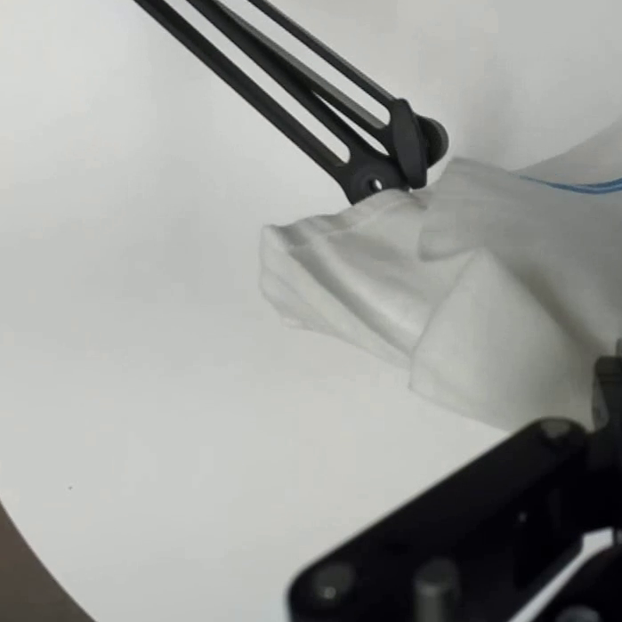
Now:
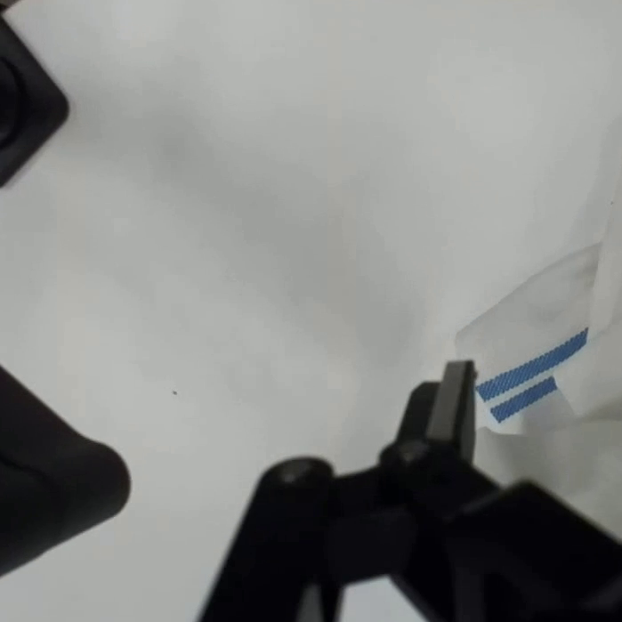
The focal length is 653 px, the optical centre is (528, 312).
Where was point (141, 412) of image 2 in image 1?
[302, 183]
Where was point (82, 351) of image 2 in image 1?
[248, 138]
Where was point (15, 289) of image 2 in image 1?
[185, 88]
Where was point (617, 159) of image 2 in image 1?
out of view
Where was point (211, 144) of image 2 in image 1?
out of view
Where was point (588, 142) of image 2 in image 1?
out of view
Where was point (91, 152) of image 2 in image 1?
out of view
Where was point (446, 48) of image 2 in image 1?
out of view
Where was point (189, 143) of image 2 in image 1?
out of view
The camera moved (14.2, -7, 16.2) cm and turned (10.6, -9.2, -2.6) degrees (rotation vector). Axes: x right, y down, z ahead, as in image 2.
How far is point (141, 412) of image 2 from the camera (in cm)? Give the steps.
In image 1: (302, 183)
Lens distortion: small
Corrected for the turn = (302, 183) rotated by (-10.6, 9.2, 2.6) degrees = (421, 301)
Parallax in x = 421 - 141 = 280 px
Pixels from centre = 421 - 528 = -107 px
Depth = (focal length * move right - pixels from centre * move ahead) / parallax = (653 * 14.2 - (-107) * 16.2) / 280 = (9272.6 - (-1733.4)) / 280 = 11006 / 280 = 39.3 cm
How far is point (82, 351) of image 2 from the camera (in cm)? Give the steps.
In image 1: (248, 138)
Lens distortion: small
Corrected for the turn = (248, 138) rotated by (-10.6, 9.2, 2.6) degrees = (377, 259)
Parallax in x = 377 - 82 = 295 px
Pixels from centre = 377 - 528 = -151 px
Depth = (focal length * move right - pixels from centre * move ahead) / parallax = (653 * 14.2 - (-151) * 16.2) / 295 = (9272.6 - (-2446.2)) / 295 = 11718.8 / 295 = 39.7 cm
